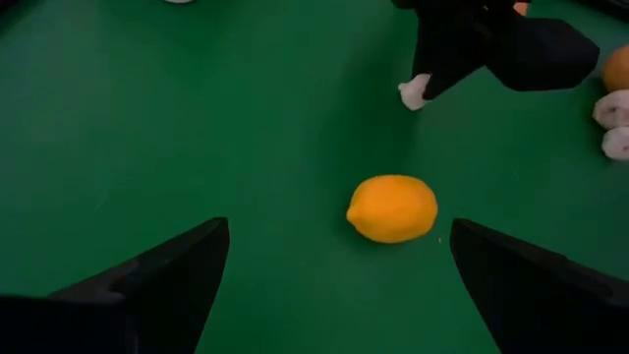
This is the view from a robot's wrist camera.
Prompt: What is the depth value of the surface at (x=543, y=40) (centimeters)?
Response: 18.0 cm, roughly.

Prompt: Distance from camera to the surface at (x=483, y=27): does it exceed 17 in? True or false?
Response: false

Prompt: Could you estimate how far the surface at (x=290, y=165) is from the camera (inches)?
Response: Its depth is about 10.5 in.

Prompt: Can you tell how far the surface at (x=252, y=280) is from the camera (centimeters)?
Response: Depth: 22.9 cm.

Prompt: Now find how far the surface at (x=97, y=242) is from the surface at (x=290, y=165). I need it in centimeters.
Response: Roughly 15.0 cm in a straight line.

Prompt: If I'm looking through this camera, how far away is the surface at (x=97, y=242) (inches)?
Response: Roughly 8.7 in from the viewpoint.

